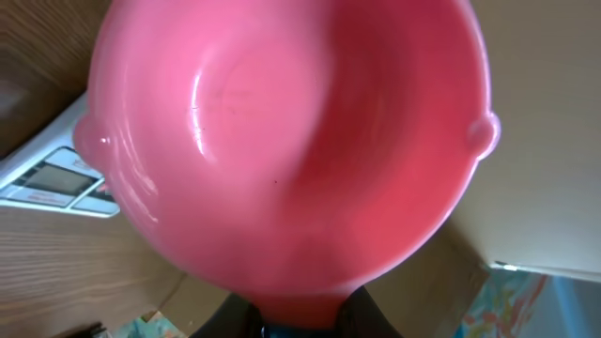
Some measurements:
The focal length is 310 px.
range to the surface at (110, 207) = 32.3 centimetres.
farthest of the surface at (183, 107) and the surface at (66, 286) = The surface at (66, 286).
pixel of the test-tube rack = Not visible.
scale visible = 1.
